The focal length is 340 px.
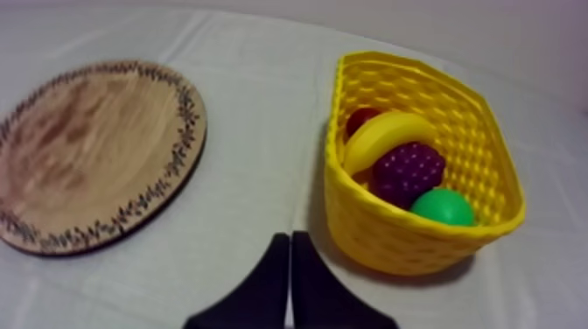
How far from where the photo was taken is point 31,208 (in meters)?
0.26

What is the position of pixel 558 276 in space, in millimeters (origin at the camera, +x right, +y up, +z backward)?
(304, -132, -304)

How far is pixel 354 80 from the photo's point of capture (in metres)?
0.36

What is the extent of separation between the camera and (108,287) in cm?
23.8

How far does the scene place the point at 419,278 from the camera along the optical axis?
29.0cm

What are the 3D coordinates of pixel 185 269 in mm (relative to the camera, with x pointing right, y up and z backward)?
(-98, -87, -265)

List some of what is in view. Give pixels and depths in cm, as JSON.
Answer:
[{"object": "yellow basket", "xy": [395, 232], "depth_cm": 22.2}, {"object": "banana", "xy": [380, 138], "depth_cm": 33.0}]

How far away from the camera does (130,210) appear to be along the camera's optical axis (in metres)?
0.28

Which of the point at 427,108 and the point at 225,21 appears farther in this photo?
the point at 225,21

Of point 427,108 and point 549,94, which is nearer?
point 427,108

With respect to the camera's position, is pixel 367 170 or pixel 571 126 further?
pixel 571 126

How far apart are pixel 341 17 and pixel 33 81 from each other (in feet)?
1.76

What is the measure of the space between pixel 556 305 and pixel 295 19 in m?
0.60

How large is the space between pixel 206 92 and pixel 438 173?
0.969ft

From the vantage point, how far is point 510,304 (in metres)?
0.28

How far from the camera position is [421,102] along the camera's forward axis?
37.8 centimetres

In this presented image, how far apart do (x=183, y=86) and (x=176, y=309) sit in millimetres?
271

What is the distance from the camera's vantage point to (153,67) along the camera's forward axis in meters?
0.42
